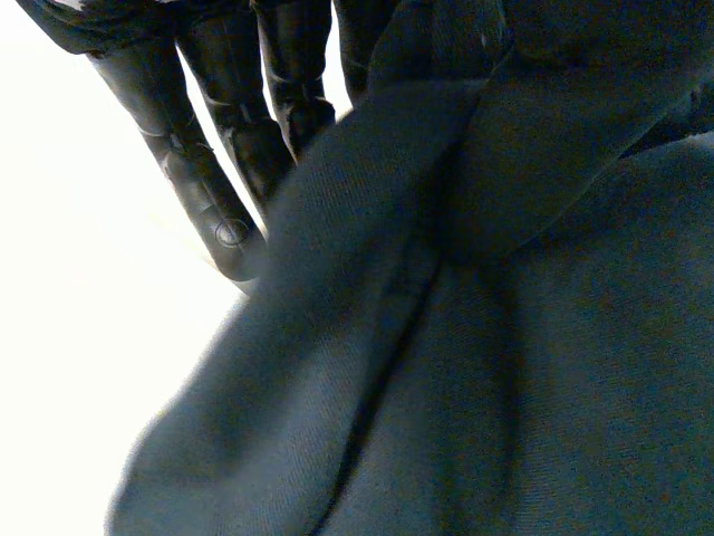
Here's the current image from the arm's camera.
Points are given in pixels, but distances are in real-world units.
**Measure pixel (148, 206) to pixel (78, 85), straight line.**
About 13.7 cm.

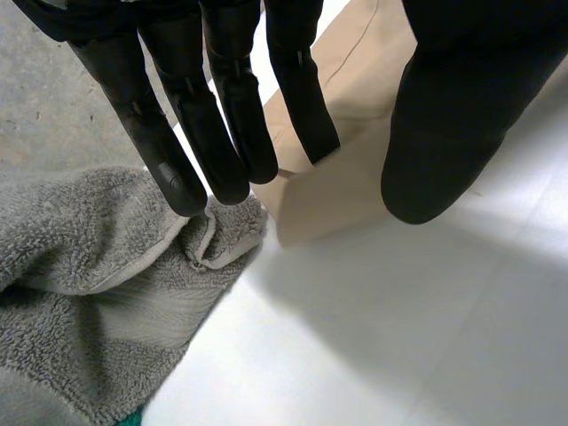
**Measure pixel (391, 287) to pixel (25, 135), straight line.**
About 53.8 cm.

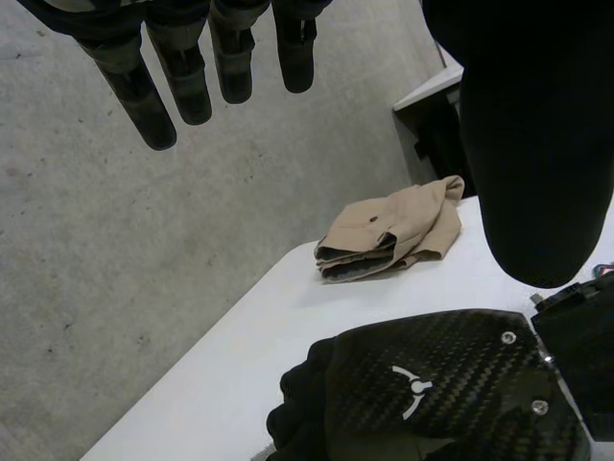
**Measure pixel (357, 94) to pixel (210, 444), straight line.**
About 131.3 cm.

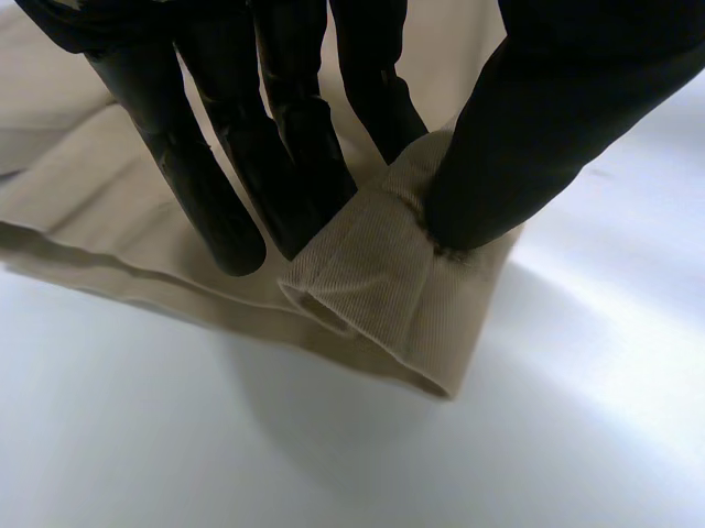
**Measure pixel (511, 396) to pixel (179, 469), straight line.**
About 21.3 cm.

